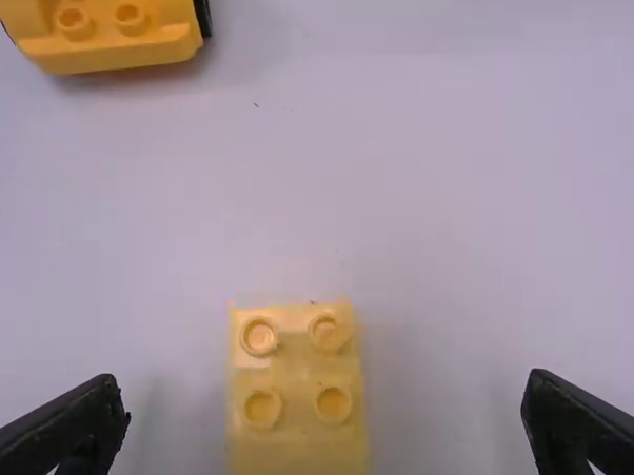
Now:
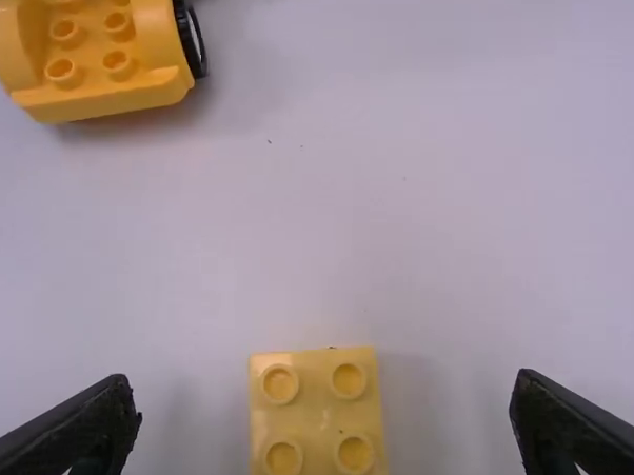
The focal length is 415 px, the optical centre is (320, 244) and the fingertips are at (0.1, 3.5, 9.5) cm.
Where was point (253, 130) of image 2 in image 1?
[250, 88]
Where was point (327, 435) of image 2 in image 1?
[306, 386]
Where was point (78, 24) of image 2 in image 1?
out of view
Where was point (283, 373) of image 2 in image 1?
[263, 325]
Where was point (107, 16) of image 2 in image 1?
out of view
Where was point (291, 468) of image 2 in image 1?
[269, 417]
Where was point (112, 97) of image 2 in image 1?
[122, 51]
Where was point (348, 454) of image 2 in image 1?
[326, 404]
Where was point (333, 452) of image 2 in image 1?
[311, 402]
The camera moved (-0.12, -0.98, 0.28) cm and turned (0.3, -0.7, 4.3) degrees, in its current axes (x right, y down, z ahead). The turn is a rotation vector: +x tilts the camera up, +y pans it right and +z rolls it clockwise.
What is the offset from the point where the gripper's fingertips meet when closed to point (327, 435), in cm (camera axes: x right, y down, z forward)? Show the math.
Match in image 1: (306, 386)
Lens distortion: small
Without the rotation = (306, 386) rotated by (-0.3, 0.7, -4.3) degrees = (322, 389)
Parallax in y = 389 - 435 = -46 px
Pixels from centre = 389 - 244 = 145 px
Depth = (focal length * move down - pixels from centre * move ahead) / parallax = (415 * (-0.98) - 145 * 0.28) / (-46) = (-406.7 - 40.6) / (-46) = -447.3 / (-46) = 9.7 cm
Right of the camera = (x - centre x) * depth / focal length = (327 - 320) * 9.7 / 415 = 0.2 cm
Down from the camera = (y - centre y) * depth / focal length = (435 - 244) * 9.7 / 415 = 4.5 cm
From the fingertips = (right, down, depth) - fingertips = (0.2, 4.5, 9.7) - (0.1, 3.5, 9.5) = (0.1, 1.0, 0.2) cm
Between the fingers? maybe
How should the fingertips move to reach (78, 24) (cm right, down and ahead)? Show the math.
Match in image 1: out of view, so can't triangulate
Depth by eye ~ 12.8 cm
Right of the camera ~ -7.6 cm
Down from the camera ~ -6.9 cm
From the fingertips = (right, down, depth) - fingertips = (-7.6, -6.9, 12.8) - (0.1, 3.5, 9.5) = (-7.7, -10.4, 3.3) cm
Between the fingers? no
